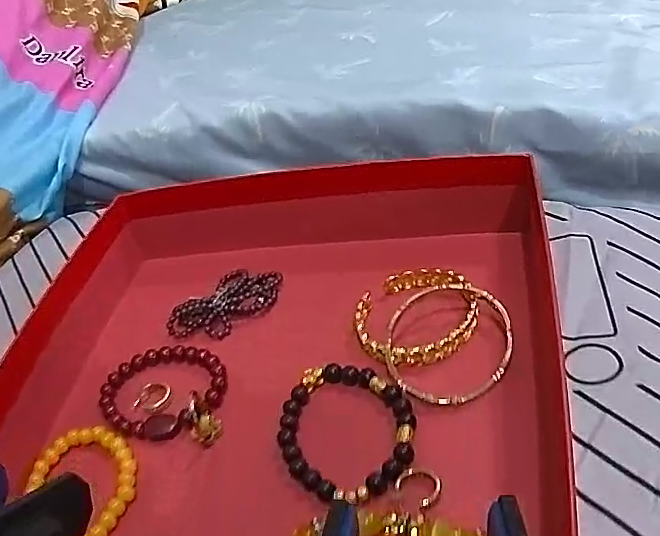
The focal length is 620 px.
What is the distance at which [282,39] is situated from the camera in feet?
1.930

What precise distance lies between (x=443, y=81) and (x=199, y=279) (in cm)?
22.1

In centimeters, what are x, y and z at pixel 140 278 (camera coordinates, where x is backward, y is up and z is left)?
(-36.7, -0.4, 11.5)

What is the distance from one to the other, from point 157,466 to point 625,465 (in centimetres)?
19.2

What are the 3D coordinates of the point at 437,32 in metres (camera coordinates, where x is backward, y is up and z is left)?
(-0.521, 0.213, -0.089)

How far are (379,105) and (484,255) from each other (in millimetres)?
153

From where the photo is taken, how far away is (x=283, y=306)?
316 millimetres

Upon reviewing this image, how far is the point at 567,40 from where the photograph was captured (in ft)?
1.533

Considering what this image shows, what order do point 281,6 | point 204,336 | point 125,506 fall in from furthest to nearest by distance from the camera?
point 281,6, point 204,336, point 125,506

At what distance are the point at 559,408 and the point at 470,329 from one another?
3.65 inches

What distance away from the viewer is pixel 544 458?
20.8cm

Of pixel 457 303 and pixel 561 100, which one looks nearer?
pixel 457 303

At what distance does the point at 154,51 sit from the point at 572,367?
1.947ft

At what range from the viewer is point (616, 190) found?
1.208ft

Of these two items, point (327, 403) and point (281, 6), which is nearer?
point (327, 403)

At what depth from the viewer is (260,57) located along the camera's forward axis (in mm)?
549

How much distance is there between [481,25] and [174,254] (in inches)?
13.63

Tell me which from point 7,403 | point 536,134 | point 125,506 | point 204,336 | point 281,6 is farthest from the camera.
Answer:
point 281,6

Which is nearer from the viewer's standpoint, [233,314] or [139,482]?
[139,482]

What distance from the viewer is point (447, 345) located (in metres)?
0.261

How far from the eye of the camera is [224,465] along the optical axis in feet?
0.800

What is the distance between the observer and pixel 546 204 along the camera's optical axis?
339 millimetres

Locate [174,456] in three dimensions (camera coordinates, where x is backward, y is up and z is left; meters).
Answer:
(-0.253, -0.079, 0.069)
